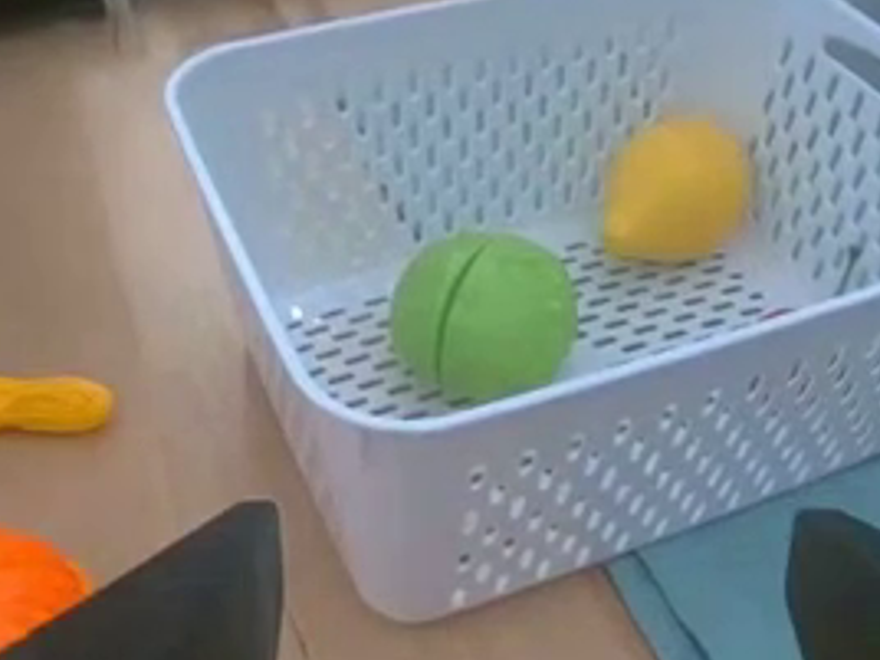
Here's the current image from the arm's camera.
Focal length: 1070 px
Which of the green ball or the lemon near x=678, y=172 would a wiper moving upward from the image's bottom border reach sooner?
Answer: the green ball
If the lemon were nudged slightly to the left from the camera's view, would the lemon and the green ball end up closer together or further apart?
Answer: closer together
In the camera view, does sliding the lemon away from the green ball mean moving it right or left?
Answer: right
